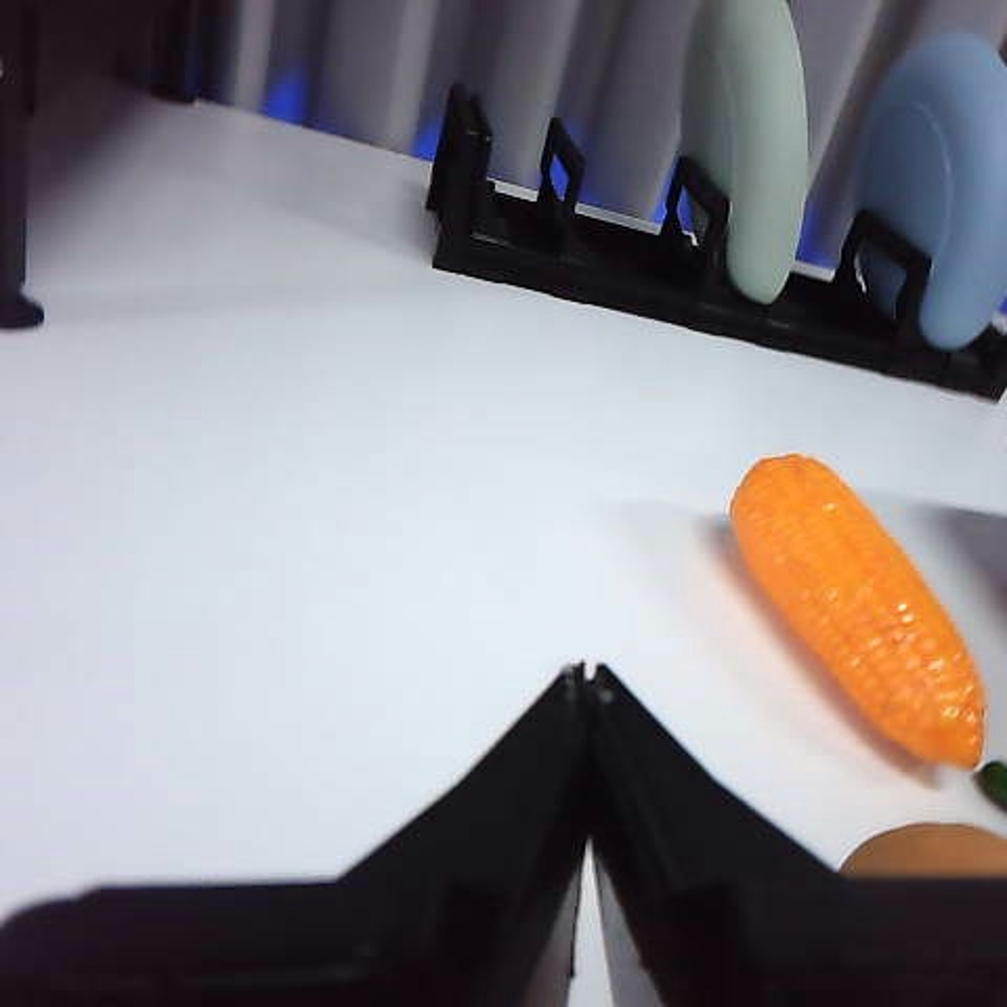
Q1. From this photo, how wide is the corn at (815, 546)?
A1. About 44 millimetres

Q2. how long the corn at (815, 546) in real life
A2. About 127 millimetres

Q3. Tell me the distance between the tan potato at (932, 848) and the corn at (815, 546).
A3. About 128 millimetres

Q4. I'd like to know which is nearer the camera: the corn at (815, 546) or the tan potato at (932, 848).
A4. The tan potato

